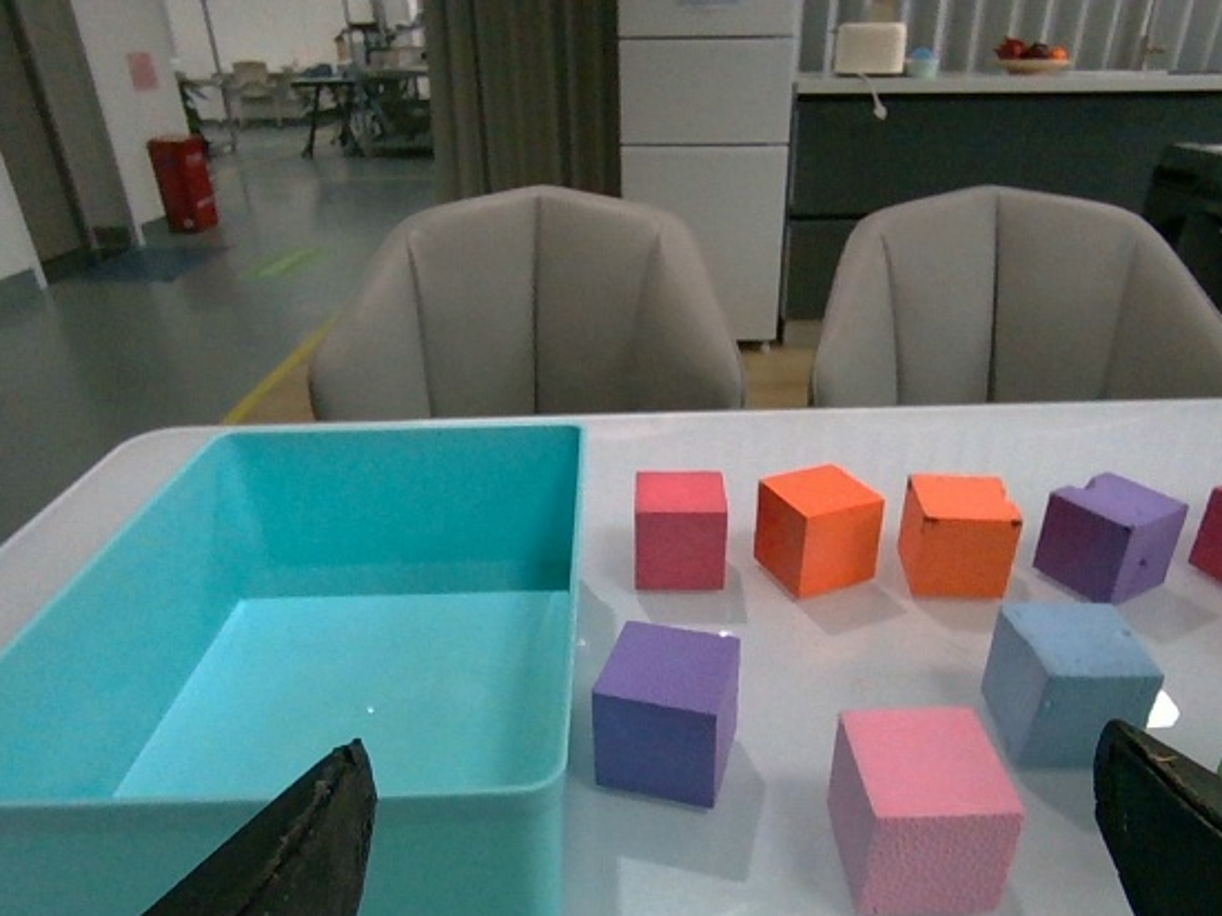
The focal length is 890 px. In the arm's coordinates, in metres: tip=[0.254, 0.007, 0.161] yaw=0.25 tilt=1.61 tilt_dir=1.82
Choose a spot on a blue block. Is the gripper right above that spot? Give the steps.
Blue block: at (1072, 677)
Spot straight below the gripper: below the image
Offset right in the image ≈ 0.206 m
Offset up in the image ≈ 0.256 m
Image right, in the arm's axes = (cos(yaw), sin(yaw)) = (cos(0.25), sin(0.25)) = (0.969, 0.247)
Image up, in the arm's axes = (-sin(yaw), cos(yaw)) = (-0.247, 0.969)
Move = offset right × image right + offset up × image up = 0.206 × (0.969, 0.247) + 0.256 × (-0.247, 0.969) = (0.136, 0.299) m
New position = tip + move = (0.254, 0.007) + (0.136, 0.299) = (0.390, 0.306) m
Length of the move = √(0.136² + 0.299²) = 0.328 m
Lined up (within 0.02 m)? 0.328 ≥ 0.02, so no
